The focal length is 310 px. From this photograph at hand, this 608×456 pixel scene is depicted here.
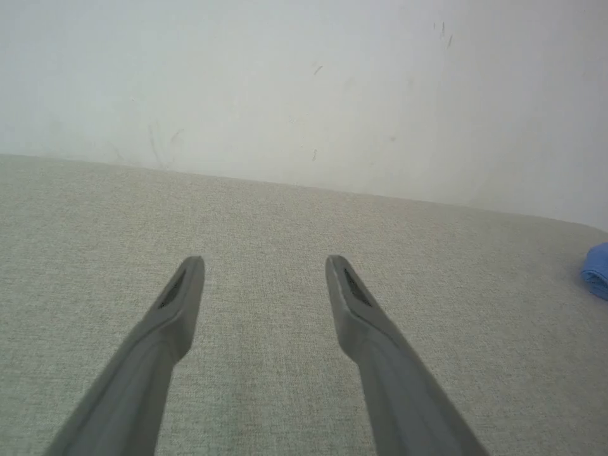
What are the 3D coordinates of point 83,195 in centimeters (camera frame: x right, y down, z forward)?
(-21.5, -3.2, 28.6)

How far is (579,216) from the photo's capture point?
28.65 inches

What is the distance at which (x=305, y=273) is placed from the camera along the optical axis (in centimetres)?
25.5

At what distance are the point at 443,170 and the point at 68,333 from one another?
610 millimetres

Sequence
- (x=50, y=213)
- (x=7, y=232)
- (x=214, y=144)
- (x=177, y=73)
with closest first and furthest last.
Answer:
(x=7, y=232) < (x=50, y=213) < (x=177, y=73) < (x=214, y=144)

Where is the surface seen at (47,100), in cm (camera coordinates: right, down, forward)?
(-37.6, -18.9, 42.4)

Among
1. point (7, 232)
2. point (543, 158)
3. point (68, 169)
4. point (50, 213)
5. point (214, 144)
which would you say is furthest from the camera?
point (543, 158)

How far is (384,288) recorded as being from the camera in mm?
260

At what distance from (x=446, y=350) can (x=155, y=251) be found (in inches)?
9.02

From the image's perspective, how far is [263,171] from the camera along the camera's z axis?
0.547 m

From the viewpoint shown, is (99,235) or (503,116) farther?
(503,116)

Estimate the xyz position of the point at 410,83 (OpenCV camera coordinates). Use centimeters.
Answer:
(16.2, -22.2, 49.8)

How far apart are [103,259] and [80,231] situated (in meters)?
0.044

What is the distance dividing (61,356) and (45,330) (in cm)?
2.2

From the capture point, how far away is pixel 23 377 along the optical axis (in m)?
0.143

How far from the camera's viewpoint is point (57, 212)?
0.832 ft

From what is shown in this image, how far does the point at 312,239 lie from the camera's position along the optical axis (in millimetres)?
301

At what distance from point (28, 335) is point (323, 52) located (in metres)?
0.465

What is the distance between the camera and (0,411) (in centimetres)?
12.9

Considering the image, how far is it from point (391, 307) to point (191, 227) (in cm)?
18.2

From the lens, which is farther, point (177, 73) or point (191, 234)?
point (177, 73)

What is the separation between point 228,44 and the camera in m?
0.425

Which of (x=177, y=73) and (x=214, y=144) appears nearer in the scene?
(x=177, y=73)
